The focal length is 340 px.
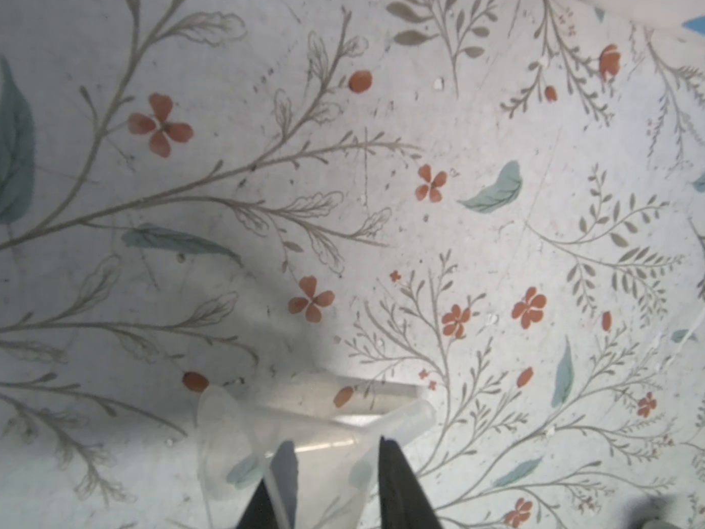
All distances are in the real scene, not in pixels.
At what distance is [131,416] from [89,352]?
0.85 inches

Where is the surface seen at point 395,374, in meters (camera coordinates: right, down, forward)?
(0.016, 0.038, 0.128)

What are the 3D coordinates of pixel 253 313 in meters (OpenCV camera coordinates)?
(-0.031, 0.014, 0.105)

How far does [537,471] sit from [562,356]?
5.4 centimetres

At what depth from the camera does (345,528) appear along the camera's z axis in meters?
0.126

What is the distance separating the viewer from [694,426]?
0.680 ft

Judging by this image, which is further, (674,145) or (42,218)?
(674,145)

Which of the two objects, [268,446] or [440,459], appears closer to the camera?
[268,446]

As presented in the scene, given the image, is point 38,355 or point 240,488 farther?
point 240,488

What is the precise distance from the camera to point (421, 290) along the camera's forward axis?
4.93 inches

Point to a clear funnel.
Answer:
[322, 435]

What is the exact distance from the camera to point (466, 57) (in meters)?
0.115

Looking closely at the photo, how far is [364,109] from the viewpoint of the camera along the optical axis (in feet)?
0.349

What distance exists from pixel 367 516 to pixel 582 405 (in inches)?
4.43

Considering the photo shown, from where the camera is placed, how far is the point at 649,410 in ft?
0.620

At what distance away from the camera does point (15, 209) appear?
0.261 feet

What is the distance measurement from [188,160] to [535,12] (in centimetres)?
12.5

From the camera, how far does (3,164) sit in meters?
0.077
